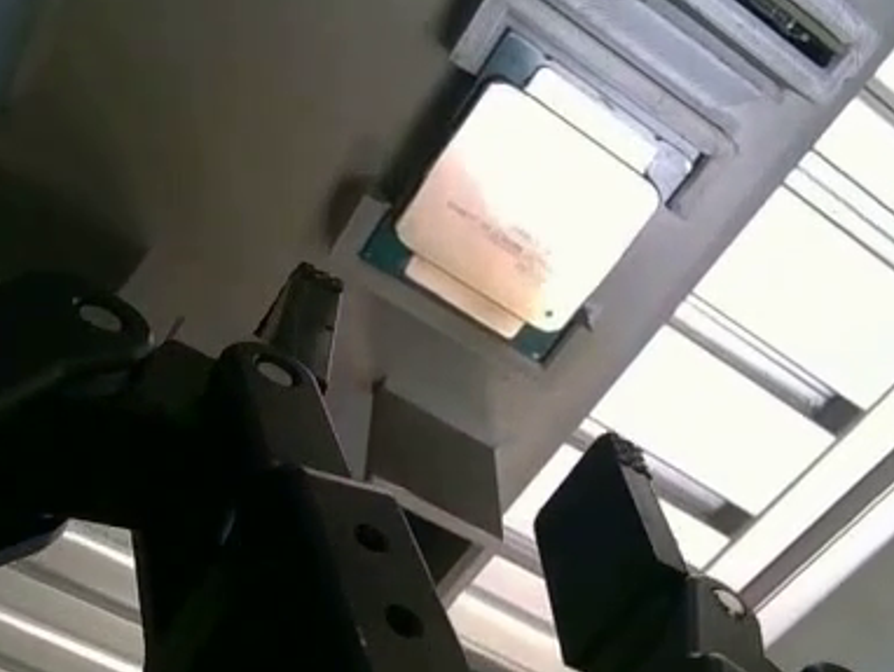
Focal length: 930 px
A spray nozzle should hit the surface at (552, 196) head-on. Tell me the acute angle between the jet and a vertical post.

4°.

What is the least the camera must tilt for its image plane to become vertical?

62°.

